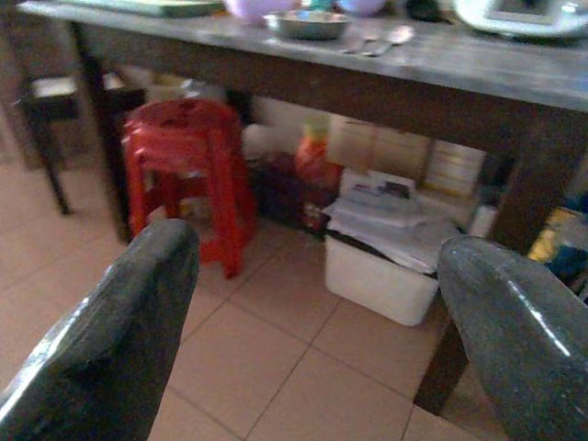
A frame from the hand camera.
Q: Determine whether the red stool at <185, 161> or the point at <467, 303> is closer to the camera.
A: point at <467, 303>
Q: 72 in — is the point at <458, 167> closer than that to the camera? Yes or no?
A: Yes
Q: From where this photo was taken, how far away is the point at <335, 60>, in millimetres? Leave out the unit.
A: 521
